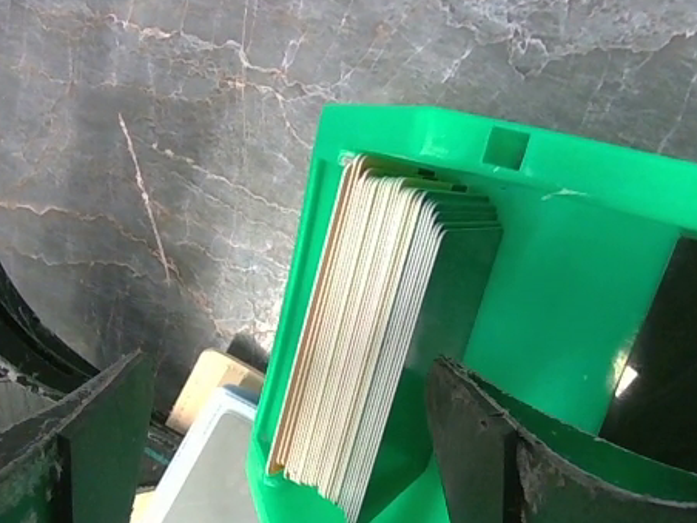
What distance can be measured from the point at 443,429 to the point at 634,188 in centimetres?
6.3

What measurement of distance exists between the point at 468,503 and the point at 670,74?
0.423 feet

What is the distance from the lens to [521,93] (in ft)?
0.609

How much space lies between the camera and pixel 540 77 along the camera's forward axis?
0.184 metres

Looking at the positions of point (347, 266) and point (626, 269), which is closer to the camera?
point (347, 266)

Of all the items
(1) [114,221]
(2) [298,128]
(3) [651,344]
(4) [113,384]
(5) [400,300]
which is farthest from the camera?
(1) [114,221]

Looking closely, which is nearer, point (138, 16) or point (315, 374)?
point (315, 374)

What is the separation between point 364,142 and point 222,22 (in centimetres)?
10.7

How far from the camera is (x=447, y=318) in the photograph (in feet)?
0.526

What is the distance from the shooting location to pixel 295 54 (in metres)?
0.207

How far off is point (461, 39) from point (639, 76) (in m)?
0.050

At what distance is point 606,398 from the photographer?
0.592 ft

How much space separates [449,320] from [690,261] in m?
0.066

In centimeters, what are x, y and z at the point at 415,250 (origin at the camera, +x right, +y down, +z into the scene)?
(1.5, -0.2, 13.6)

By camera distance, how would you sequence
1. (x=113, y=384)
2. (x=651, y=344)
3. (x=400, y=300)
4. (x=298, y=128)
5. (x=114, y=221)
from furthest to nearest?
(x=114, y=221)
(x=298, y=128)
(x=651, y=344)
(x=400, y=300)
(x=113, y=384)

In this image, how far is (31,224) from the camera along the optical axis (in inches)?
10.00

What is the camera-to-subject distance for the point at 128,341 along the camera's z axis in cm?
24.4

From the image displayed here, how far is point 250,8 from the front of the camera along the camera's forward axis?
210mm

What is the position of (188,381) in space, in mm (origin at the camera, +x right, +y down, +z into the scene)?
(-59, 45, 218)

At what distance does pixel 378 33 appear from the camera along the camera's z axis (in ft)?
0.647

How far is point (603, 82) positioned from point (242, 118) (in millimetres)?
115

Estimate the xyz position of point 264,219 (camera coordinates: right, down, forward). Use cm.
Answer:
(-3.0, -1.5, 21.7)

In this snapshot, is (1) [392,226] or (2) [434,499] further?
(2) [434,499]
